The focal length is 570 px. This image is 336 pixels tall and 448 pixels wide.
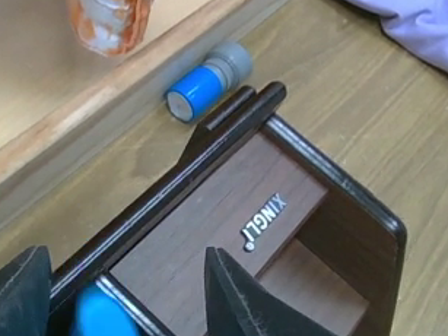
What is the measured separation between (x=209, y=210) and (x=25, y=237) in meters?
0.16

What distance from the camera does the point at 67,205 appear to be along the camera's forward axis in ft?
1.13

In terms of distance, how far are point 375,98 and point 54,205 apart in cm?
27.0

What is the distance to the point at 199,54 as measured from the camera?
40.7cm

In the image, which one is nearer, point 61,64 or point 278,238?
point 278,238

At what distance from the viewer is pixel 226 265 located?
0.13 m

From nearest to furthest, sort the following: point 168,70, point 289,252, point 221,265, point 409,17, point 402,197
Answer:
point 221,265
point 289,252
point 168,70
point 402,197
point 409,17

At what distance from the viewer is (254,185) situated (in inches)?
8.95

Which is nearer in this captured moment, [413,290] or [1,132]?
[1,132]

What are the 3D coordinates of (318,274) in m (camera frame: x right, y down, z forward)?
(0.042, 0.048, 0.266)

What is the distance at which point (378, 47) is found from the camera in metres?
0.51

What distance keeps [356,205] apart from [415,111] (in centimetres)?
26.7

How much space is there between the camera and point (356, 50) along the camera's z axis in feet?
1.64

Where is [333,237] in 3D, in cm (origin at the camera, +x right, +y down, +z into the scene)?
(4.7, 3.0, 25.5)

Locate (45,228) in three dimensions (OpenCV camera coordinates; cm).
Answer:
(-10.6, 3.6, 33.1)

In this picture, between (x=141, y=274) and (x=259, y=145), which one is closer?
(x=141, y=274)

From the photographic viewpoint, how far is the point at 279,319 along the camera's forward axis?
9.6cm

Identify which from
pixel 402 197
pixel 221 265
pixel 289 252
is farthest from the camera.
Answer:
pixel 402 197

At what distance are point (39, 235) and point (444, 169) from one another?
30.1cm

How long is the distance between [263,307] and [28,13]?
37.2 cm

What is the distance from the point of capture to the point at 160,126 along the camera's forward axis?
397 mm

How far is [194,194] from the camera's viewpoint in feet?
0.71

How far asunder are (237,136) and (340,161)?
21.3cm
